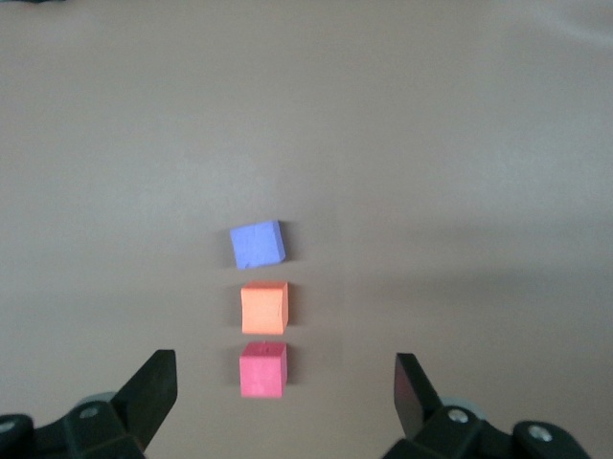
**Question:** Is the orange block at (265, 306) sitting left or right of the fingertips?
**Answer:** Left.

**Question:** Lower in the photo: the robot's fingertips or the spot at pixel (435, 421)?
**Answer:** The spot at pixel (435, 421).

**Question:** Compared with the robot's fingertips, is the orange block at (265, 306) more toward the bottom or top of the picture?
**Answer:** Top.

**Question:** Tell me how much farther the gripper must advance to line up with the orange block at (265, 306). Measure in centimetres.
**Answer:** 35.4 centimetres.

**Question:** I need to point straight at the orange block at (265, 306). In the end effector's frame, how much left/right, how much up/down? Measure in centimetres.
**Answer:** Left by 5.2 centimetres, down by 7.2 centimetres.

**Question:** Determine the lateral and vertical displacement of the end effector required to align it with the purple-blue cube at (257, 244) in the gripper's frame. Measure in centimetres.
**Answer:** Left by 6.3 centimetres, up by 1.6 centimetres.

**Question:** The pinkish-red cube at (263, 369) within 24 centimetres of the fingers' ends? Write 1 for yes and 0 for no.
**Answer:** 0

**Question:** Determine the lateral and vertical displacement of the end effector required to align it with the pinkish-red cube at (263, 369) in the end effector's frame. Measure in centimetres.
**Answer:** Left by 5.6 centimetres, down by 16.4 centimetres.

